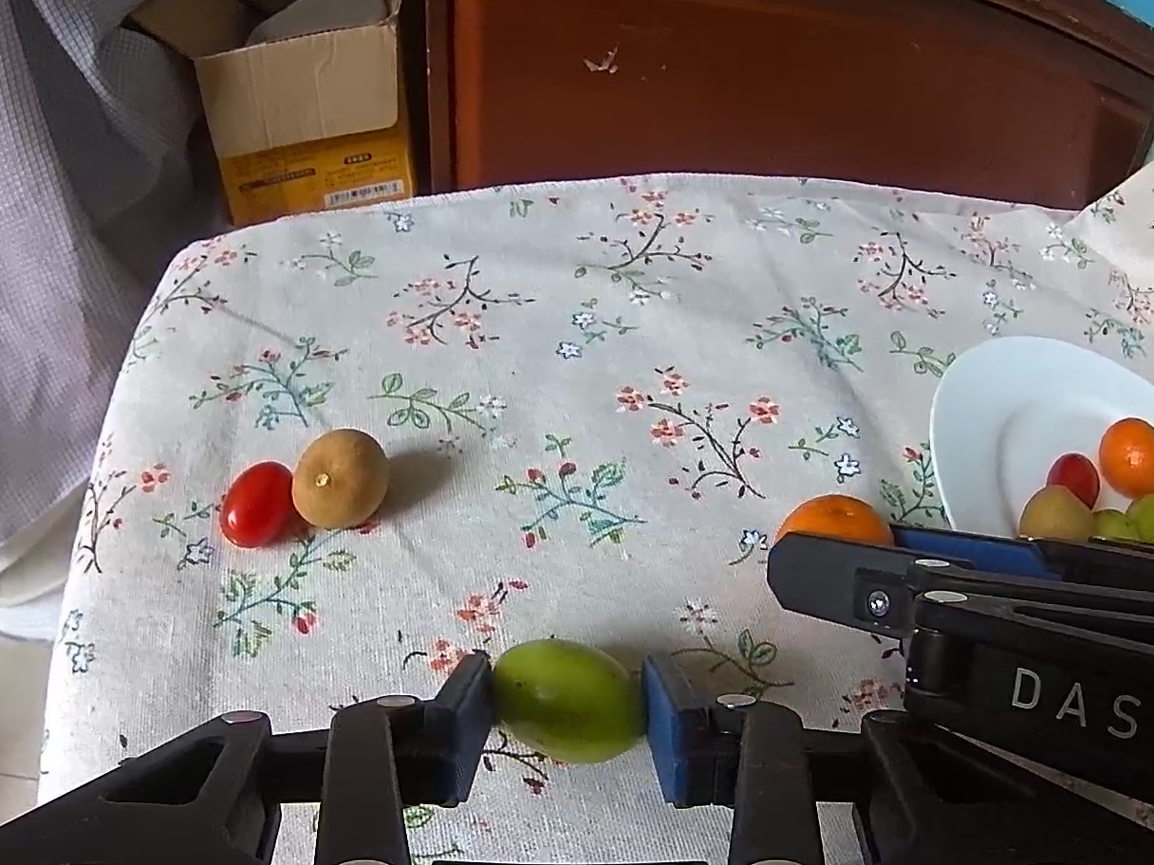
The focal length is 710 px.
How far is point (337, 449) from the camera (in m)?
0.18
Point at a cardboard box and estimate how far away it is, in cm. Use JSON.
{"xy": [304, 117], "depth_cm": 36.2}
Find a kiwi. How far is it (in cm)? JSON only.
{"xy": [341, 476], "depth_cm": 18.3}
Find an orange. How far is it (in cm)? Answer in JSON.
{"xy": [1131, 455], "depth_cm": 20.9}
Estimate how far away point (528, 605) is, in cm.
18.7
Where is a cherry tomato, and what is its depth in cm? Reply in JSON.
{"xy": [256, 515], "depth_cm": 18.3}
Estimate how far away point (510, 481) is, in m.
0.21
